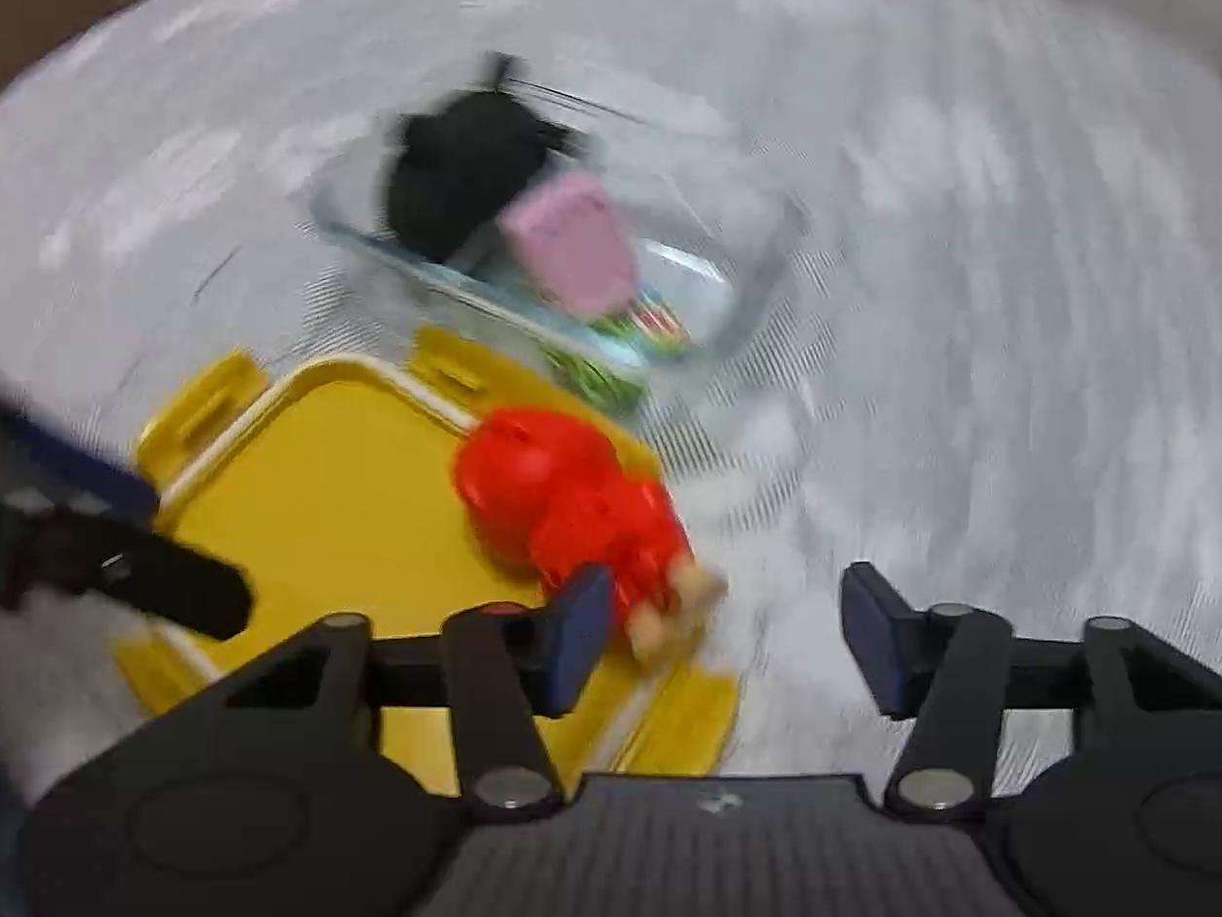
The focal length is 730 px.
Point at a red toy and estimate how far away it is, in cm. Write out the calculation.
Position in the image: (541, 483)
Opposite edges: (473, 429), (698, 624)
Size in pixels = √((698 - 473)² + (624 - 429)²) = 298 px
True size ≈ 8.8 cm
Depth = focal length × true size / size in pixels = 730 × 8.8 / 298 = 21.6 cm
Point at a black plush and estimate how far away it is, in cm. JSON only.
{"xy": [471, 155], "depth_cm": 27.0}
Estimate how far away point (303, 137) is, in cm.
35.0
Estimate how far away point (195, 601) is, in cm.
12.2
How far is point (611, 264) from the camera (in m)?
0.29
